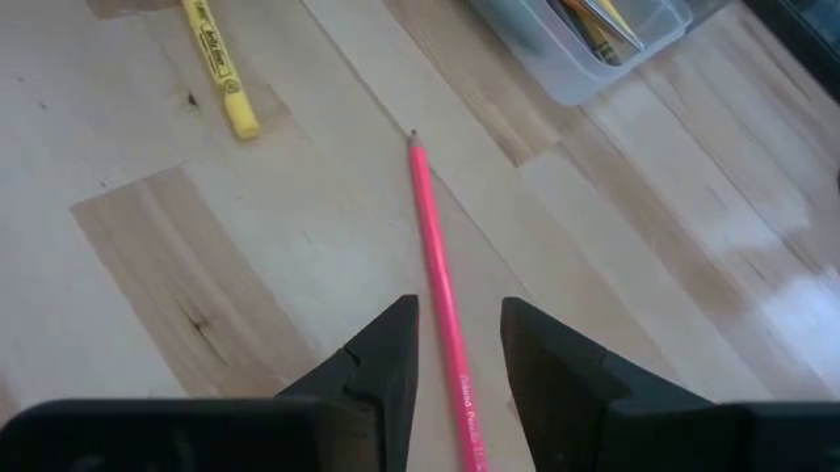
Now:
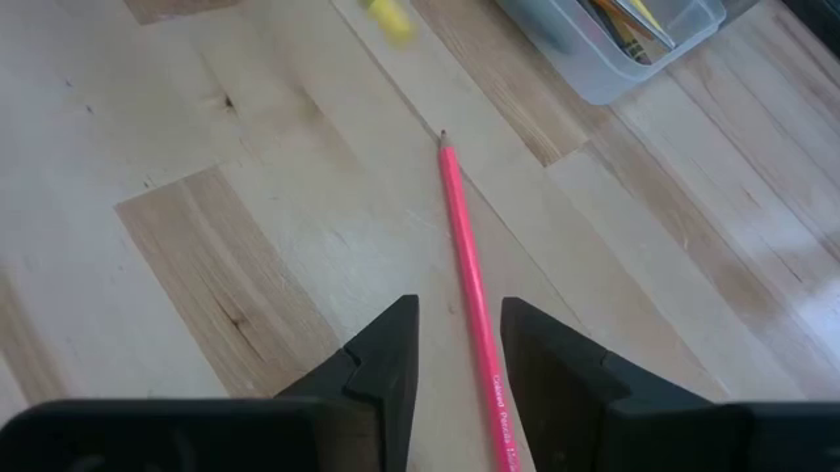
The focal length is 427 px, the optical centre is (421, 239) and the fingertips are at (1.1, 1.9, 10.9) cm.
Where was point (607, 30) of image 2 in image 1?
[577, 32]
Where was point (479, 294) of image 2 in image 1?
[448, 294]
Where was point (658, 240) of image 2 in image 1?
[627, 240]
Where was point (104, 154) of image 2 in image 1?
[58, 152]
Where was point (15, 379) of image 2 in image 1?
out of view
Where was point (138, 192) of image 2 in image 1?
[95, 192]
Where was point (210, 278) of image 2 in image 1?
[172, 281]
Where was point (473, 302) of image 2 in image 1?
[441, 302]
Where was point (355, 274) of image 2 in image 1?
[321, 276]
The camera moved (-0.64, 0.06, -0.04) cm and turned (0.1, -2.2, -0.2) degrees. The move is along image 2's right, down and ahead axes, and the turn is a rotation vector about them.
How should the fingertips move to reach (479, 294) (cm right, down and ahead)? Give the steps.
Match in image 1: (448, 294)
Lens distortion: small
Without the rotation = (448, 294) rotated by (-0.1, 2.2, 0.2) degrees = (464, 295)
Disparity in x = 464 − 479 = -15 px
Pixels from centre = 464 − 421 = 43 px
Depth = (focal length × move right − pixels from centre × move ahead) / disparity = (427 × (-0.64) − 43 × (-0.04)) / (-15) = (-273.28 − (-1.72)) / (-15) = -271.56 / (-15) = 18.1 cm
Right of the camera = (x − centre x) × depth / focal length = (479 − 421) × 18.1 / 427 = 2.5 cm
Down from the camera = (y − centre y) × depth / focal length = (294 − 239) × 18.1 / 427 = 2.3 cm
Offset = (right, down, depth) − fingertips = (2.5, 2.3, 18.1) − (1.1, 1.9, 10.9) = (1.4, 0.4, 7.2) cm
Between the fingers? no
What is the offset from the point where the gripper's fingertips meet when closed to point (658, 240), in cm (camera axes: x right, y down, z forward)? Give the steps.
Match in image 1: (627, 240)
Lens distortion: small, but there's too little parallax to triangulate reliably
Depth by eye ≈ 23.3 cm
Right of the camera = (x − centre x) × depth / focal length = (658 − 421) × 23.3 / 427 = 12.9 cm
Down from the camera = (y − centre y) × depth / focal length = (240 − 239) × 23.3 / 427 = 0.1 cm
Offset = (right, down, depth) − fingertips = (12.9, 0.1, 23.3) − (1.1, 1.9, 10.9) = (11.8, -1.8, 12.4) cm
Between the fingers? no
